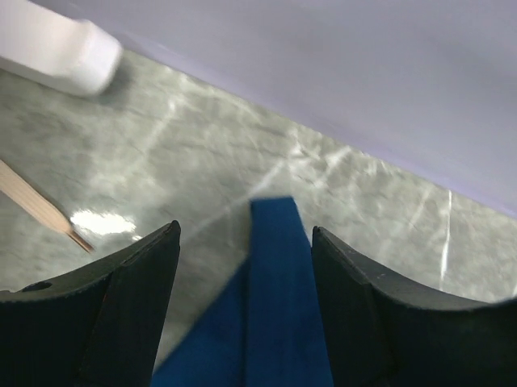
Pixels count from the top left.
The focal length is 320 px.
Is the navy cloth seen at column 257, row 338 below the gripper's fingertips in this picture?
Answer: yes
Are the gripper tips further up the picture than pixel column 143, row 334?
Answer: yes
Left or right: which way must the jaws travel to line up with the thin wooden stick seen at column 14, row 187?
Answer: left
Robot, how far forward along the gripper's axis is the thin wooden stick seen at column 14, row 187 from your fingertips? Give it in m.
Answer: 0.013 m
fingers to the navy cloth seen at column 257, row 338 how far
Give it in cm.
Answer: 6.3 cm
